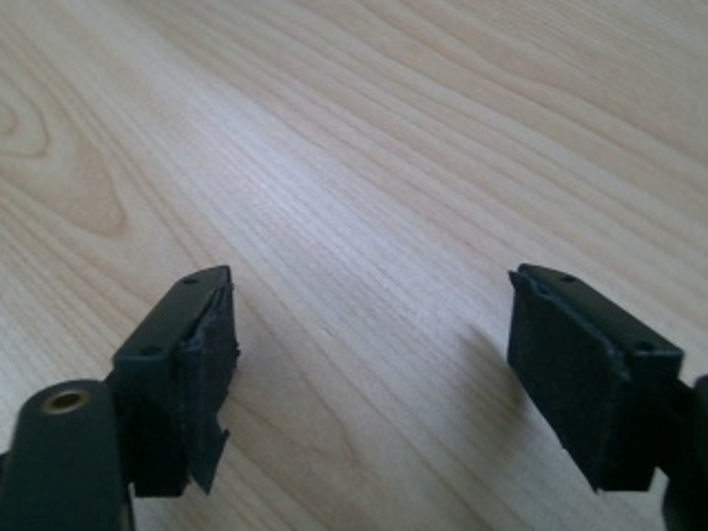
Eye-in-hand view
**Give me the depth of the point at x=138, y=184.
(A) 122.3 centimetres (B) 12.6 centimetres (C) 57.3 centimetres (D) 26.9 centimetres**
B

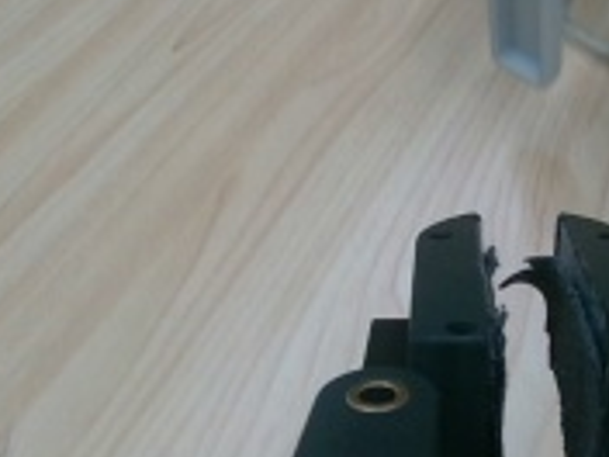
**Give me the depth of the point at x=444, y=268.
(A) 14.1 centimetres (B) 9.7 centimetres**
B

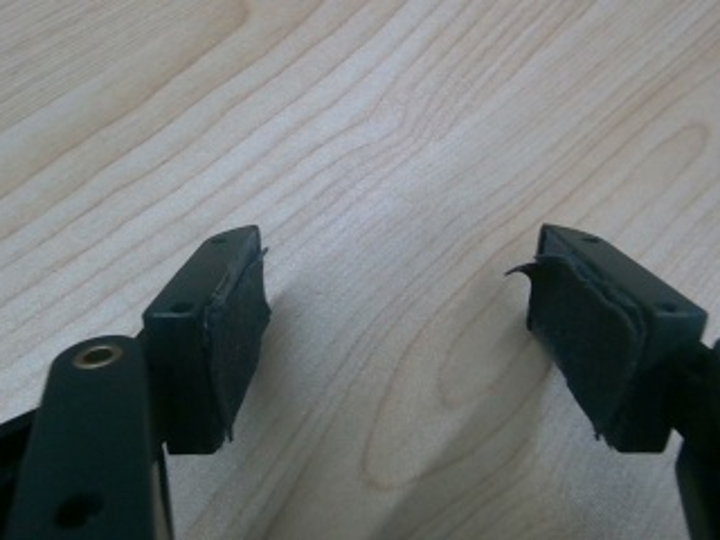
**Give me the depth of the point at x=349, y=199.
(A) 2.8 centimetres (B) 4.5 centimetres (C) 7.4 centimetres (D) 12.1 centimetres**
D

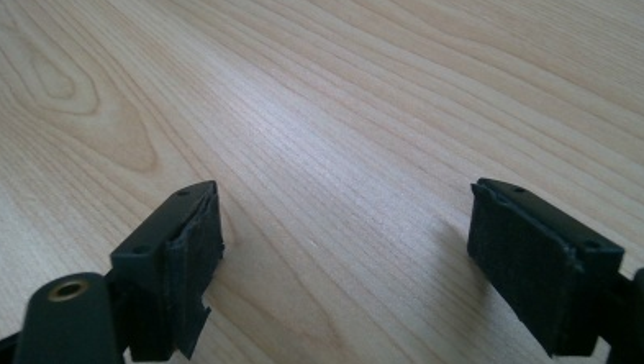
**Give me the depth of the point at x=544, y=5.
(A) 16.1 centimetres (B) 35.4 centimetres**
A

